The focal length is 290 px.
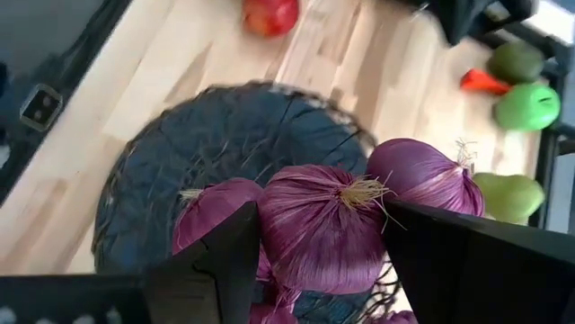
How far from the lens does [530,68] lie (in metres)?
0.492

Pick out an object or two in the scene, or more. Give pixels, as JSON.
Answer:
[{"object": "basket", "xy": [216, 143]}]

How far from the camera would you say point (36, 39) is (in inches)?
13.71

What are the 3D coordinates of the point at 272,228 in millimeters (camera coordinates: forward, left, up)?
(96, 7, -22)

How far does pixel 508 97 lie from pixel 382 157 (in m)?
0.515

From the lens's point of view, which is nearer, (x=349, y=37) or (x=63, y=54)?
(x=63, y=54)

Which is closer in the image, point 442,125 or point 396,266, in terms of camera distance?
point 396,266

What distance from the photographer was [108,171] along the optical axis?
0.359 m

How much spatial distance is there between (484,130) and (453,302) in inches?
21.67

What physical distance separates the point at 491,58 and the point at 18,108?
0.707 m

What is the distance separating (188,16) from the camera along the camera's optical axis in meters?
0.416

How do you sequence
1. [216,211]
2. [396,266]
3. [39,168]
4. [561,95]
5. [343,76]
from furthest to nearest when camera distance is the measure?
1. [561,95]
2. [343,76]
3. [39,168]
4. [216,211]
5. [396,266]

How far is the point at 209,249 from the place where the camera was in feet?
0.220

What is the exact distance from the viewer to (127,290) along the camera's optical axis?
0.035m

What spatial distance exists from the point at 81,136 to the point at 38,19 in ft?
0.508

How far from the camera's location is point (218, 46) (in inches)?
16.50

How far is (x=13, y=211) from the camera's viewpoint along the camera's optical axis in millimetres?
331

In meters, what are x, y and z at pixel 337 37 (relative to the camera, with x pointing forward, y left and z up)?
(0.470, -0.072, 0.202)
